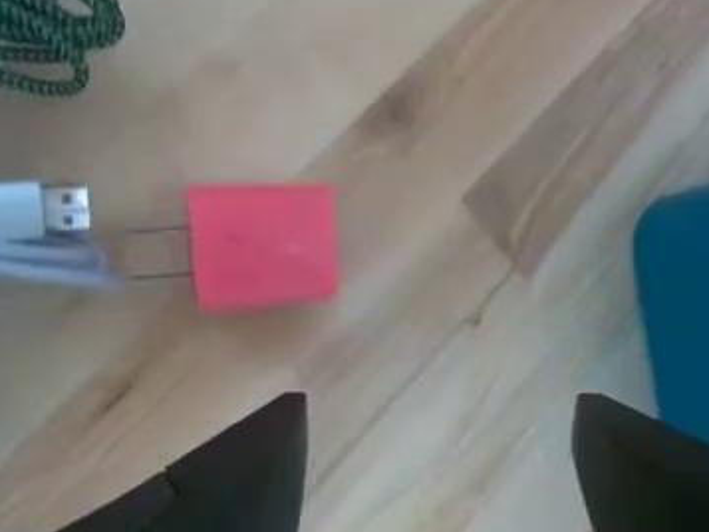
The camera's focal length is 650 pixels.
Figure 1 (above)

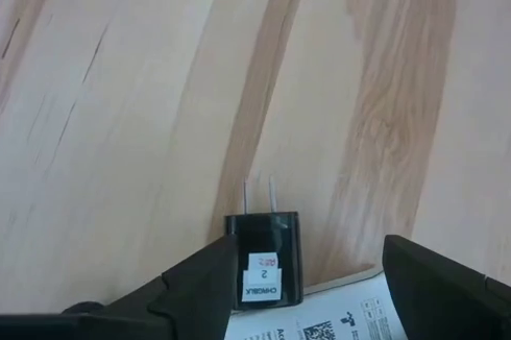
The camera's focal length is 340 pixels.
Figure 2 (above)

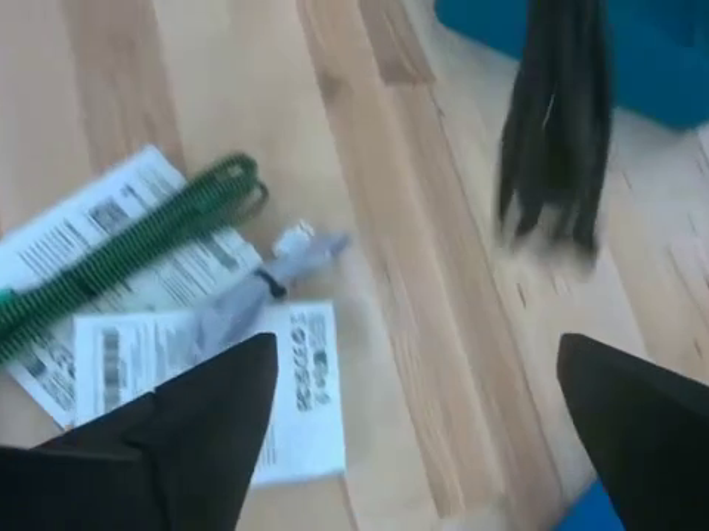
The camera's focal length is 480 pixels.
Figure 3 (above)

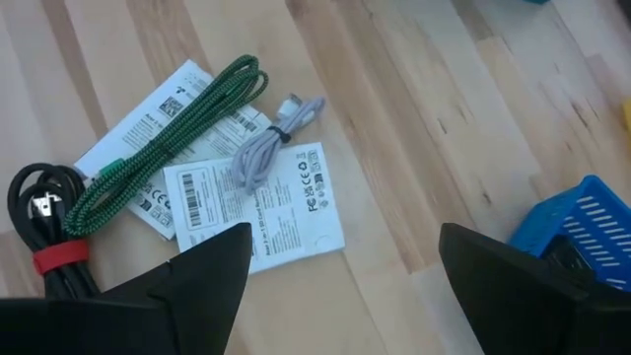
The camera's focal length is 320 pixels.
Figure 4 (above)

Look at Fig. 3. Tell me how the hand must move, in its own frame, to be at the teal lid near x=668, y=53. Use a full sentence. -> Along the gripper's own axes, the teal lid near x=668, y=53 is offset from the fingertips by 18.2 cm to the right, 7.8 cm up and 24.6 cm forward.
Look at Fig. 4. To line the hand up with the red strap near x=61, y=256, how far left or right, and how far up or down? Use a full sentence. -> Pointing the fingers straight at the red strap near x=61, y=256 calls for a shift of 16.8 cm to the left and 5.8 cm down.
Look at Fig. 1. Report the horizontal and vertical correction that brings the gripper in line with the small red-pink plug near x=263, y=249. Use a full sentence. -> For a straight-on approach to the small red-pink plug near x=263, y=249, shift the end effector 4.2 cm to the left and 1.0 cm up.
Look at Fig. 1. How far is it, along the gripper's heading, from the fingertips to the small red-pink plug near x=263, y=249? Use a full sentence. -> The approach depth from the fingertips to the small red-pink plug near x=263, y=249 is about 6.7 cm.
